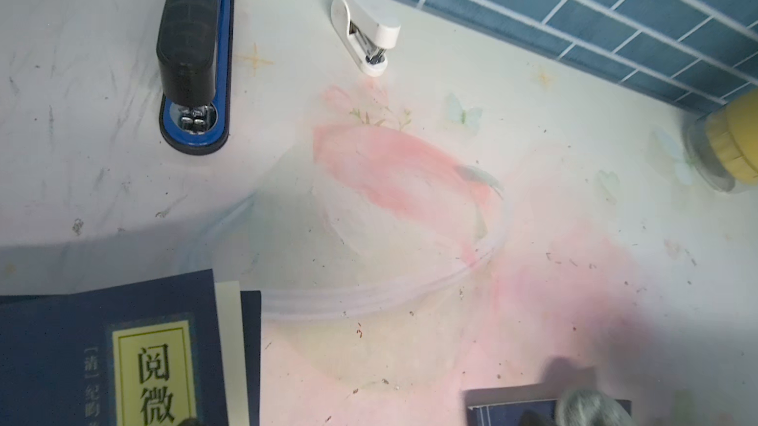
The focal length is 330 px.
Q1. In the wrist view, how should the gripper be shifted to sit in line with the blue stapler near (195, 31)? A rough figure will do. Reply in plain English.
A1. 91 millimeters to the left and 99 millimeters up in the gripper frame.

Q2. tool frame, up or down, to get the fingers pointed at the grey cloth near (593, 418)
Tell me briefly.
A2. It's down in the gripper's frame.

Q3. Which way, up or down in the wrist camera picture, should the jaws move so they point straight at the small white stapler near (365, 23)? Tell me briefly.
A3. Move the hand up.

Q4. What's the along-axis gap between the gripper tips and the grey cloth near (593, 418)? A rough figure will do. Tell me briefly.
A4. 95 millimeters.

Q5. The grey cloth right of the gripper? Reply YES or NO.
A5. YES.

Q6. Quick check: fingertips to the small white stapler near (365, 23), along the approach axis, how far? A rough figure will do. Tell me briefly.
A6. 242 millimeters or so.

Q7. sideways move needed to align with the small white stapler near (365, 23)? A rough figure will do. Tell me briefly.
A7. 2 millimeters to the right, approximately.

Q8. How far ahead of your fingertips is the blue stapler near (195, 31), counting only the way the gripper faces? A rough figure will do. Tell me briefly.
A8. About 143 millimeters.

